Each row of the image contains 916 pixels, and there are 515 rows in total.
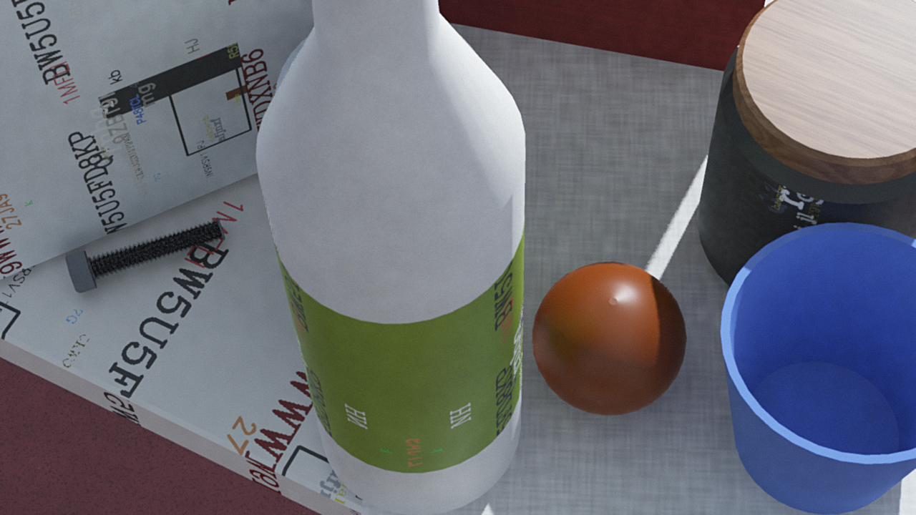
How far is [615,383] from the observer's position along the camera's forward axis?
58.4cm

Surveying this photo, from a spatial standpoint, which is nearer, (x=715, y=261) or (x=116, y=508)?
(x=715, y=261)

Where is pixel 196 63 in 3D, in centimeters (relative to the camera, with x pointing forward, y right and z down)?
(60.9, -9.7, -7.2)

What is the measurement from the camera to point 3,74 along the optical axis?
566 mm

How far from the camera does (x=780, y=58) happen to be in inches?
22.45

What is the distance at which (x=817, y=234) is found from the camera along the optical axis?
571 mm

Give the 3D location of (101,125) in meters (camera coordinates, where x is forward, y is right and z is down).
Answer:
(0.612, -0.133, -0.049)

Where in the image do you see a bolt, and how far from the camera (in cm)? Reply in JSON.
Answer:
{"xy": [122, 259], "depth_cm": 65.5}

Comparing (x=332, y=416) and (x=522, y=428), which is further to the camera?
(x=522, y=428)

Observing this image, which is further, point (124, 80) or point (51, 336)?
point (51, 336)

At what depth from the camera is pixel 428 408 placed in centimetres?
52.6

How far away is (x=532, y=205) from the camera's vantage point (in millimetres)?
672

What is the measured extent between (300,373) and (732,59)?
0.203 metres

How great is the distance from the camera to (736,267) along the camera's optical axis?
24.74 inches

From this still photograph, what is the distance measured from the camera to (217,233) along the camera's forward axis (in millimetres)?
661

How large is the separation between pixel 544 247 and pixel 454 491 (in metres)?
0.118

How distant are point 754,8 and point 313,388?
247 millimetres

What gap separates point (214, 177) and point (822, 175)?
0.250 meters

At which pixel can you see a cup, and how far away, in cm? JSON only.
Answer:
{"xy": [824, 365], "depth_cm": 62.7}
